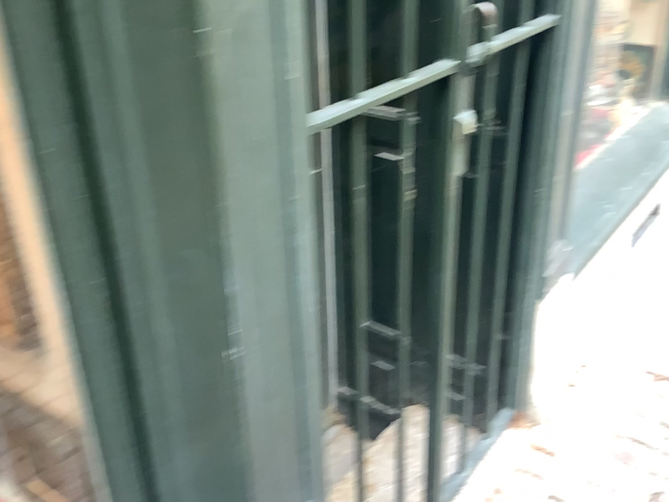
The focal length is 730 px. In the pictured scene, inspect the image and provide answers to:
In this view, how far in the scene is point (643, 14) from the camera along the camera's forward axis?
2.97 m

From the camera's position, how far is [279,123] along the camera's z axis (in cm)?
84

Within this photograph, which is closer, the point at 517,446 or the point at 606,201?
the point at 517,446

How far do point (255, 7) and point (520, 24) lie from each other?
855 mm

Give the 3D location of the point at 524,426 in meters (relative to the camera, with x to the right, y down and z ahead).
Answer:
(0.51, 0.47, 1.97)

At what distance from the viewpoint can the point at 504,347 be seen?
6.35 feet

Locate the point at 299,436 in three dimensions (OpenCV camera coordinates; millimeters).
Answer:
(-49, 263, 1041)

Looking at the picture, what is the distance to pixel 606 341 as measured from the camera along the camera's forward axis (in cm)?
230

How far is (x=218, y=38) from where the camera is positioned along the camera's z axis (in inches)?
28.2

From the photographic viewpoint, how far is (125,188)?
82 cm

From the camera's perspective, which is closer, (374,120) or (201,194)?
(201,194)

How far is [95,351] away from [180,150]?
0.31 meters

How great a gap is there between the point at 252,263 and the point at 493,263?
1052 millimetres

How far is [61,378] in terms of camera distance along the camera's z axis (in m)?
1.01

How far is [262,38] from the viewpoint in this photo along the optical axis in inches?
30.9

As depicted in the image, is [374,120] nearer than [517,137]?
Yes

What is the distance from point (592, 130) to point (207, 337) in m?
2.43

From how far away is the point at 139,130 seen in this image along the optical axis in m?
0.78

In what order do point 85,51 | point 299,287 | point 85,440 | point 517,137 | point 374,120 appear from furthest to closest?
point 517,137, point 374,120, point 85,440, point 299,287, point 85,51

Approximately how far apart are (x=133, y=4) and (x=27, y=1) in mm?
106

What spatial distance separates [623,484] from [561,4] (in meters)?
1.16

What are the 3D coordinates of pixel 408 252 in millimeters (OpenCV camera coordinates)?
(132, 3, 1292)

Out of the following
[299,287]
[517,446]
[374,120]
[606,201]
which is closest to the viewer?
[299,287]
